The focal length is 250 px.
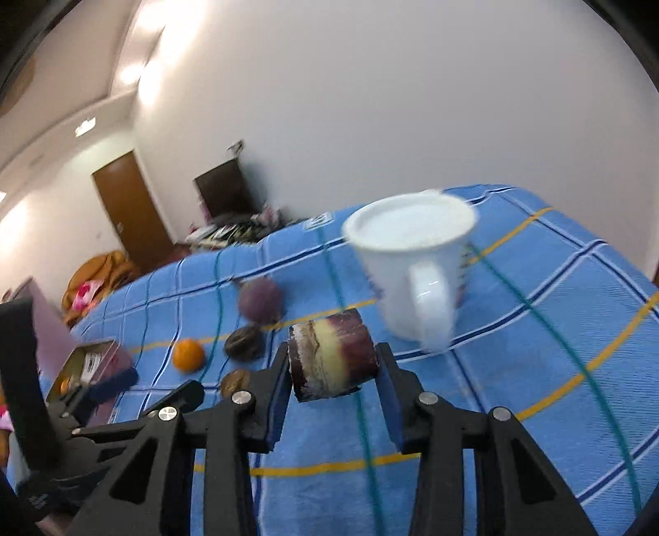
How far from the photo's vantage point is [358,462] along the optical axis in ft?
0.424

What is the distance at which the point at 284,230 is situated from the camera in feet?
1.068

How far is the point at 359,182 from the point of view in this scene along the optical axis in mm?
1230

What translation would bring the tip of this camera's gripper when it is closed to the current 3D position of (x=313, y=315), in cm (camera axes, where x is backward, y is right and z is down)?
(-14.3, -2.3, -0.3)

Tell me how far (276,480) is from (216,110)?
2.161 metres

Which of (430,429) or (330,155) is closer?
(430,429)

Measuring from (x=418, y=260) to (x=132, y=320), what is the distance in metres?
0.451

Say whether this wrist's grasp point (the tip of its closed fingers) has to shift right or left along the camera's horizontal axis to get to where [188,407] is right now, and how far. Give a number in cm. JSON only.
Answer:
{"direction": "left", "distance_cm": 9.2}

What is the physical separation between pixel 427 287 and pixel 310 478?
0.464ft

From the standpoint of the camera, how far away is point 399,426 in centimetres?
6.9

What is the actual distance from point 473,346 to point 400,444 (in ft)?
0.471

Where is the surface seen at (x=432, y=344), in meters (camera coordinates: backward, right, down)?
(-0.147, 0.062, 0.038)

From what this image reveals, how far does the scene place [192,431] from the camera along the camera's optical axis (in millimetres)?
62

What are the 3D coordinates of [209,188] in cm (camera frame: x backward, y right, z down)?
(-187.2, -106.2, -81.7)

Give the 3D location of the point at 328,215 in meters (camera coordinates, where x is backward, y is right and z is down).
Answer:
(-0.320, -0.006, -0.090)

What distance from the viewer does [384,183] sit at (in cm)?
115.4

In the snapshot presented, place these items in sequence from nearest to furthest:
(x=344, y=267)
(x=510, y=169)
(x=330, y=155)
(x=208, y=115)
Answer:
(x=344, y=267)
(x=510, y=169)
(x=330, y=155)
(x=208, y=115)

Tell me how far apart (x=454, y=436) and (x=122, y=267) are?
3763 millimetres

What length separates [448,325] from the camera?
0.138 metres

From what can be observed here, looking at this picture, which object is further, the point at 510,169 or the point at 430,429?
the point at 510,169

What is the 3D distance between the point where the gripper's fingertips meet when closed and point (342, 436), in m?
0.069

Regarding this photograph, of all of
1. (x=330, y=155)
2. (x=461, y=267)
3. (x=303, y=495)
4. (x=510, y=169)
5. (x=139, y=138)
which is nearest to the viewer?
(x=303, y=495)

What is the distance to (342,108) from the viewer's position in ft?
3.311

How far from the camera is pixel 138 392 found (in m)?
0.223

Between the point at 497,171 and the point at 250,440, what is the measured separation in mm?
1114

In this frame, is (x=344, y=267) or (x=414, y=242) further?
(x=344, y=267)

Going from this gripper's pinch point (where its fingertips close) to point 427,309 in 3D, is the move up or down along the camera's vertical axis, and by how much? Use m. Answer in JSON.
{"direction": "up", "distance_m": 0.022}
